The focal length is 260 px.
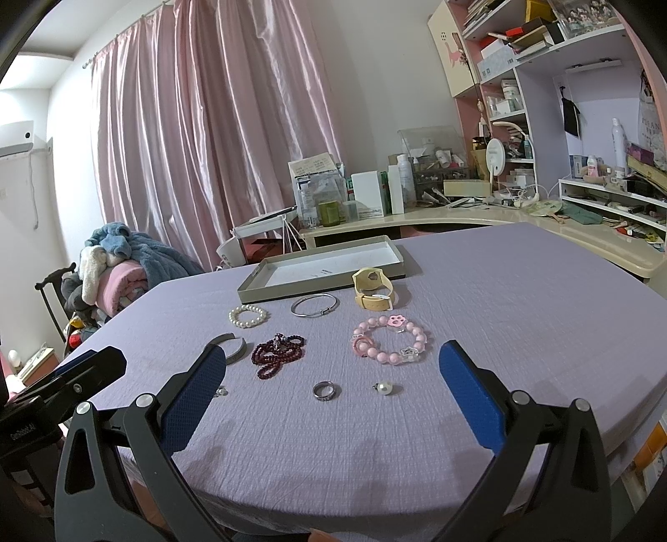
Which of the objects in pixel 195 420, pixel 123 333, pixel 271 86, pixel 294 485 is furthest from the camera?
pixel 271 86

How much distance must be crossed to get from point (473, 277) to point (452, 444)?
11.37 inches

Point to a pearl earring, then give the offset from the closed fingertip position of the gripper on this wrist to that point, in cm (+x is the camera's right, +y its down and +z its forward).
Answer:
(384, 389), offset (4.4, 6.7, 7.6)

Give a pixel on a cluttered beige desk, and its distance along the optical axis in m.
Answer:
[459, 217], 0.797 m

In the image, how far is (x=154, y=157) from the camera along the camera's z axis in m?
1.178

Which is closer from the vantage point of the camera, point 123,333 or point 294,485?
point 294,485

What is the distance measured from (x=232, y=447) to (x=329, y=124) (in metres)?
1.273

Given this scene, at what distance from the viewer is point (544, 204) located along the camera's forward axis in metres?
0.660

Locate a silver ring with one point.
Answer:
(326, 391)

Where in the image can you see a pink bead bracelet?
(390, 340)

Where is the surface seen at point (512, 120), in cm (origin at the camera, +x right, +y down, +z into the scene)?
(75.5, -63.5, 74.3)

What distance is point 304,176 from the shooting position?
1055 mm

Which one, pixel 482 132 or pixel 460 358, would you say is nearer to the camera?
pixel 460 358

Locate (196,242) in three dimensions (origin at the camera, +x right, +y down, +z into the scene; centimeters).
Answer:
(-78.2, -16.3, 132.3)

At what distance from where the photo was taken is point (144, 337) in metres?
0.391

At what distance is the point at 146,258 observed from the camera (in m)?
0.989

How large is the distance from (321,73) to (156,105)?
3.383ft

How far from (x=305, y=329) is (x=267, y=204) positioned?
105.4 cm

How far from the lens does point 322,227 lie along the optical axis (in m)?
1.000

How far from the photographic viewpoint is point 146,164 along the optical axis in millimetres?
1176

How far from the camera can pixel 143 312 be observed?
0.526 meters
